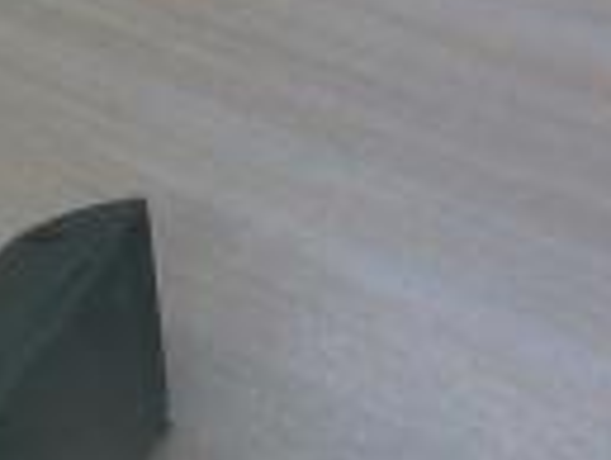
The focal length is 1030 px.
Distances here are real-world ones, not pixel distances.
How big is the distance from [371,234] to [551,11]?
0.039m

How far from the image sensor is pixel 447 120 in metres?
0.127

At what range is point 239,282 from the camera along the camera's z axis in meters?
0.122

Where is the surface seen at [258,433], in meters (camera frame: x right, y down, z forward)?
(-0.005, 0.022, 0.114)

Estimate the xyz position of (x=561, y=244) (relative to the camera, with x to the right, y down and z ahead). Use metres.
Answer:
(0.030, 0.002, 0.118)

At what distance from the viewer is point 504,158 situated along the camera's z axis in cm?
12.4

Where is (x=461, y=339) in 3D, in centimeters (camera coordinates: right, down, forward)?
(1.8, 1.2, 11.4)

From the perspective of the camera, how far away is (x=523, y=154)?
0.405 ft

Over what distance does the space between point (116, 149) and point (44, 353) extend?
60 mm

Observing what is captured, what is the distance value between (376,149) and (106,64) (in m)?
0.038

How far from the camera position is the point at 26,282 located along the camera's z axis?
0.081m

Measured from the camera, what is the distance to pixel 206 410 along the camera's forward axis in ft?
0.380

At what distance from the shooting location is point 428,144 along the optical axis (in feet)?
0.413

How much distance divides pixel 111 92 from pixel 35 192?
1.6cm

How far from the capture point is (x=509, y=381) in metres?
0.112

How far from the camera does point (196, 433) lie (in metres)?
0.115

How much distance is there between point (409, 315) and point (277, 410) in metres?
0.018
